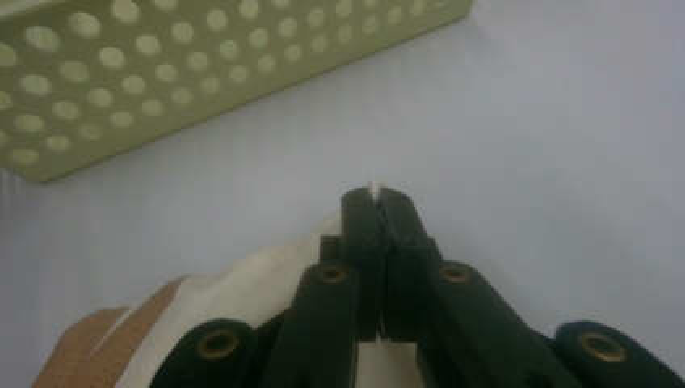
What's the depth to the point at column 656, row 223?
That's 0.150 metres.

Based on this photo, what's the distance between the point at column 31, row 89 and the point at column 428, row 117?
About 0.174 metres apart.

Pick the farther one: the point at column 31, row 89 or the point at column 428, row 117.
That's the point at column 428, row 117.

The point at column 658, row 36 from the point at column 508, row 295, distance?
I get 0.185 metres.

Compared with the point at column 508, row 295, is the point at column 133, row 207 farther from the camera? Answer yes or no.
Yes.

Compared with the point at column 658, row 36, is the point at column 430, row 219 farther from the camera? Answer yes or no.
No.

